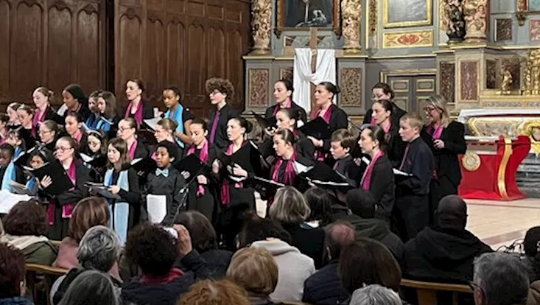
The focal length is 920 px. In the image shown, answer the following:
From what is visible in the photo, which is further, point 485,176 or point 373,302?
point 485,176

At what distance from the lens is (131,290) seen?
4.00m

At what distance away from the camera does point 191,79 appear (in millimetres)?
18031

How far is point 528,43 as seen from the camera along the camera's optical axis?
1794 cm

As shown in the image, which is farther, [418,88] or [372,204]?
[418,88]

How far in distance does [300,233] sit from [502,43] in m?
13.5

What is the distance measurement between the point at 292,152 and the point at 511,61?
10956 millimetres

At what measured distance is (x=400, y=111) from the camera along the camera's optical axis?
9437mm

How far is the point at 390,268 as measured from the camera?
386 cm

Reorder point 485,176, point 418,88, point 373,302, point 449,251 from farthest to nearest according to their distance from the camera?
point 418,88
point 485,176
point 449,251
point 373,302

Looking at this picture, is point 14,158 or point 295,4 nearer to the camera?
point 14,158

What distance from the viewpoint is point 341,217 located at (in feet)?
20.9

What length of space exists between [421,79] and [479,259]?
15.5 metres

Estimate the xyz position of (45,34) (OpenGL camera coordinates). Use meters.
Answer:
(-3.71, 1.94, -15.00)

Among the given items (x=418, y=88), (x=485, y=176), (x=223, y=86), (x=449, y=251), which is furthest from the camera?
(x=418, y=88)

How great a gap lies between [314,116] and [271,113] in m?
0.87

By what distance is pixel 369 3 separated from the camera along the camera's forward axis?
19.3m

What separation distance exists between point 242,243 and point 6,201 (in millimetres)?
3576

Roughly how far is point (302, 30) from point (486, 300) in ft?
53.3

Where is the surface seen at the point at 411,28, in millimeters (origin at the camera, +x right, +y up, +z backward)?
(2904, 2552, -18958)

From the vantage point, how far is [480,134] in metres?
16.6

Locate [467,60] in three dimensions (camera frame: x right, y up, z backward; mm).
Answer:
(3805, 1770, -17835)

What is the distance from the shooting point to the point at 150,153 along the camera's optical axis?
8963 mm
